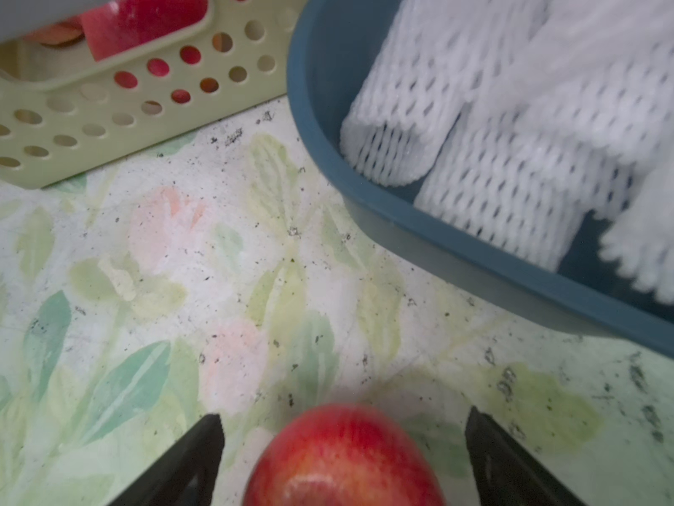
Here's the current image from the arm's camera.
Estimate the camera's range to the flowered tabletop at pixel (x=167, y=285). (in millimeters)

141 mm or so.

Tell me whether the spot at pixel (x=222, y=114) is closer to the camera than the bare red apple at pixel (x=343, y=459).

Nope

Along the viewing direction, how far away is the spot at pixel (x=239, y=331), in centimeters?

It's 13.1 cm away.

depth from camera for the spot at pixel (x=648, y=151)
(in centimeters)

7.1 cm from the camera.

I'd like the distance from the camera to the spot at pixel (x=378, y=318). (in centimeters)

12.6 cm.

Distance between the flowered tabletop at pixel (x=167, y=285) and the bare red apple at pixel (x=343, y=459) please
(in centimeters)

Estimated: 11.3 cm.

